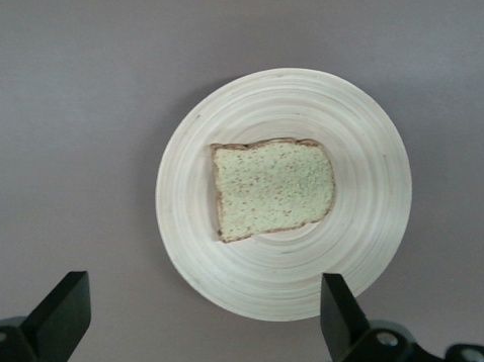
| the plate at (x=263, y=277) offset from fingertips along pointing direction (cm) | 31.1 |
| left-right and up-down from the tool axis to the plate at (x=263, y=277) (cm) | 5.2 right; 12.6 down |
